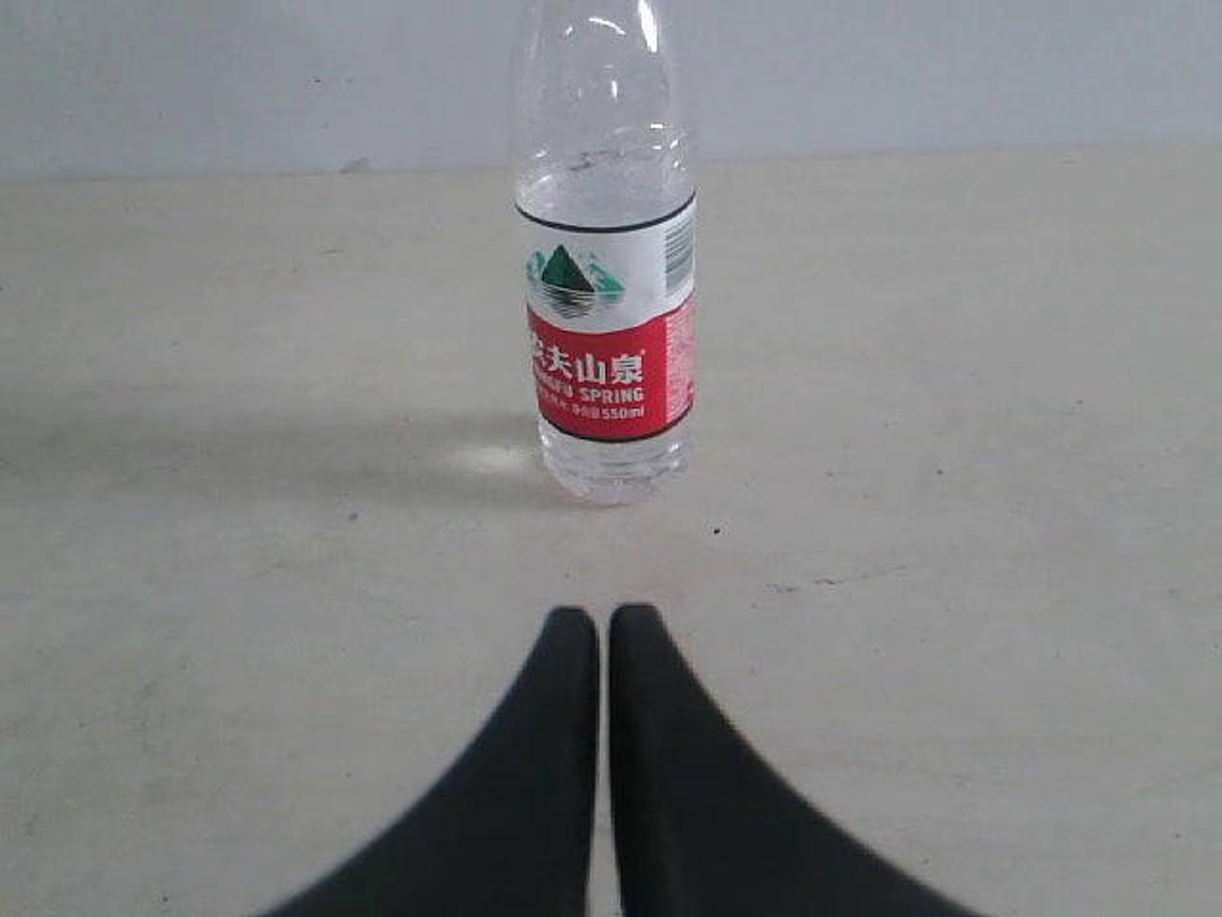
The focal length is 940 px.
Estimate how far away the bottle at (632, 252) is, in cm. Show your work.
Real size ≈ 6.2 cm
Opposite edges: (522, 252), (694, 252)
Size in the image = 694 − 522 = 172 px
Depth = focal length × real size / size in the image = 940 × 6.2 / 172 = 33.9 cm
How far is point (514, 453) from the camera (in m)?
0.416
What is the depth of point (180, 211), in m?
0.636
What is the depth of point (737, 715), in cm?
30.5
